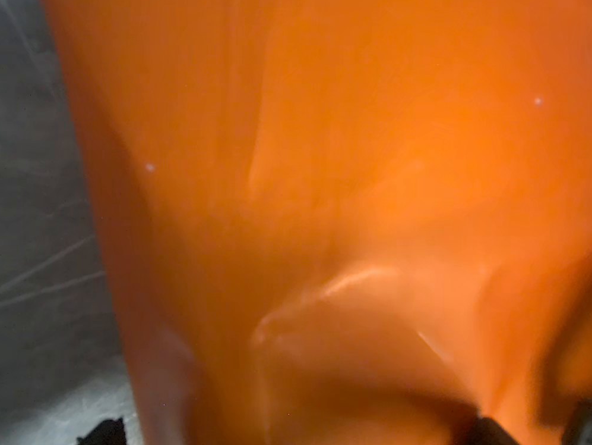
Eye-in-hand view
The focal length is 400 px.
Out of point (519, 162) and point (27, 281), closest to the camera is point (519, 162).
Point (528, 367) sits 96 mm from the camera.
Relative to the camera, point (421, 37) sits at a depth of 66 mm.
